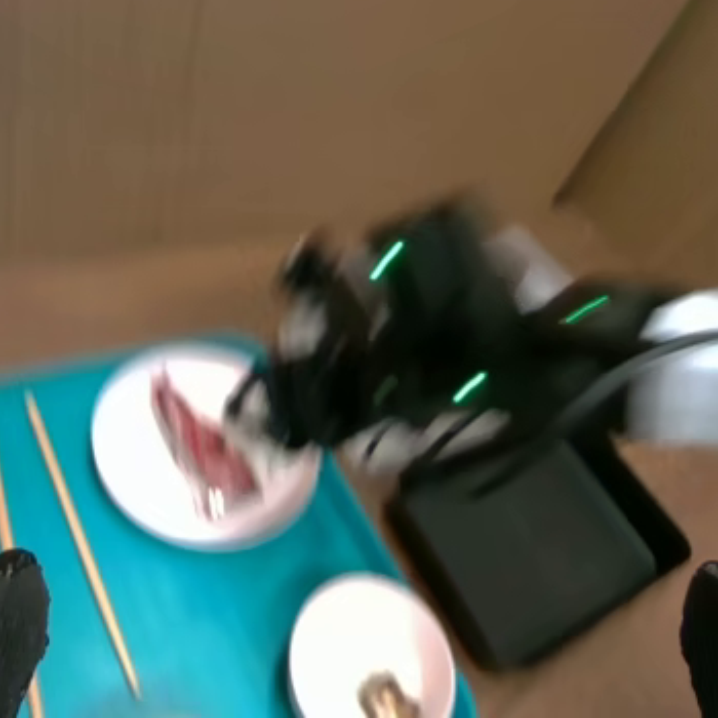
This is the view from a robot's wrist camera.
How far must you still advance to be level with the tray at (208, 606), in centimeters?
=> Something like 28.1cm.
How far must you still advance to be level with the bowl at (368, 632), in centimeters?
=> Something like 27.8cm.
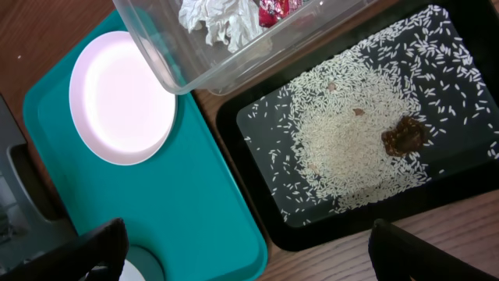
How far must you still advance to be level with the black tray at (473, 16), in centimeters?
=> Something like 19.4cm.
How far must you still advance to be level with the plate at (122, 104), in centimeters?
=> Something like 28.7cm.
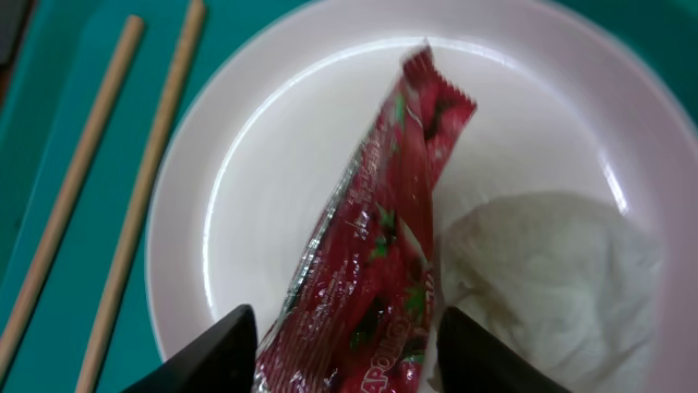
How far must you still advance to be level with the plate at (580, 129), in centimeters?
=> Something like 4.1cm.
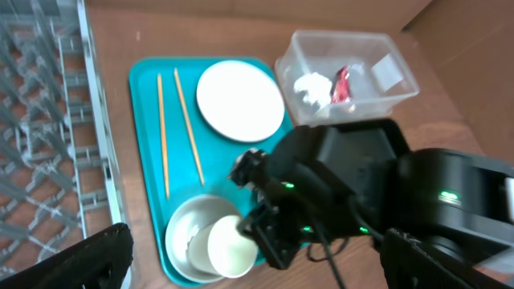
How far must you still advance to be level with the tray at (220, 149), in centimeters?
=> Something like 36.8cm.
